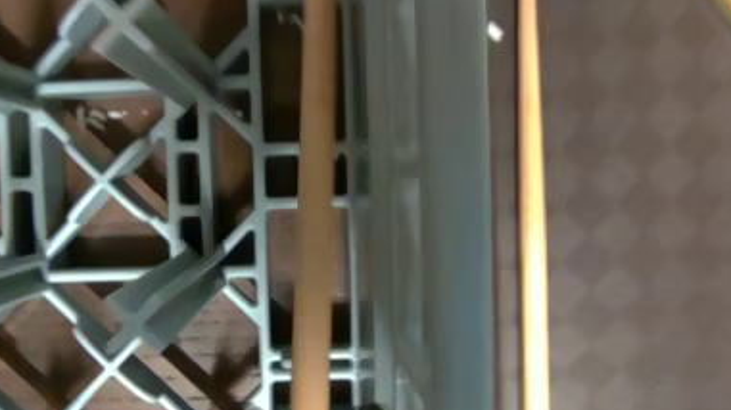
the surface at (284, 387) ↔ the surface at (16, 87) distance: 11.7 centimeters
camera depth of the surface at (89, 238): 18.3 centimeters
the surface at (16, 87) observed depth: 16.4 centimeters
